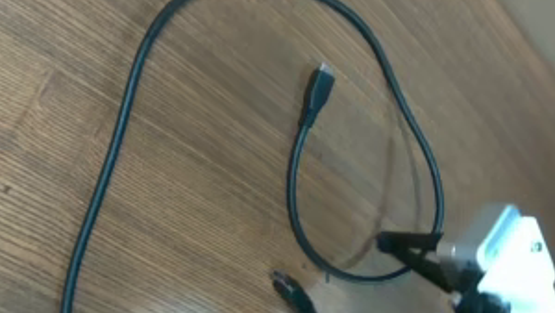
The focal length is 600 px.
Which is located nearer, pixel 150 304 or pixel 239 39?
pixel 150 304

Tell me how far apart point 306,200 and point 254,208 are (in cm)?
4.5

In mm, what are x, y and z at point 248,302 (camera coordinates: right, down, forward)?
(-19, 92, 381)

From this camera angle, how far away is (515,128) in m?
0.58

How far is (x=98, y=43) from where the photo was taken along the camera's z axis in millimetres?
309

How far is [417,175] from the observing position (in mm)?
491

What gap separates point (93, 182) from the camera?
308mm

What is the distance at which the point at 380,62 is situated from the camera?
458mm

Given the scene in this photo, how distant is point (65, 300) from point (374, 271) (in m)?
0.24

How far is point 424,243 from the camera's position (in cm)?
40.5

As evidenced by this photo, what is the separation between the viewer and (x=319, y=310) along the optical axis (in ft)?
1.39

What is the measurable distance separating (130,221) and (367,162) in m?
0.20

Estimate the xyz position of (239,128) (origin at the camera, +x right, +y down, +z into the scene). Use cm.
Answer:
(-2.5, -1.7, 37.4)

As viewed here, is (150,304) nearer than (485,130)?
Yes

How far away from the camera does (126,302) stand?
32.2 centimetres

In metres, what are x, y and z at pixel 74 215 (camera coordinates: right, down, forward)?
(-0.106, 0.031, 0.301)

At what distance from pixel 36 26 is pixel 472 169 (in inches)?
15.25

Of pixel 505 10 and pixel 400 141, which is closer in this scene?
pixel 400 141

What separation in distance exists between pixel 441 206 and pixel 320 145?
0.14 metres

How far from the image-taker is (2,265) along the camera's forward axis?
0.906 feet

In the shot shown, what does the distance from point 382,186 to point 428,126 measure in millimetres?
71

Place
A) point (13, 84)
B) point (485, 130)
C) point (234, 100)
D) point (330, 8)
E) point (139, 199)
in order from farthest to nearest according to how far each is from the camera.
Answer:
point (485, 130) > point (330, 8) > point (234, 100) > point (139, 199) > point (13, 84)

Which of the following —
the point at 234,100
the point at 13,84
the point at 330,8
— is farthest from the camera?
the point at 330,8
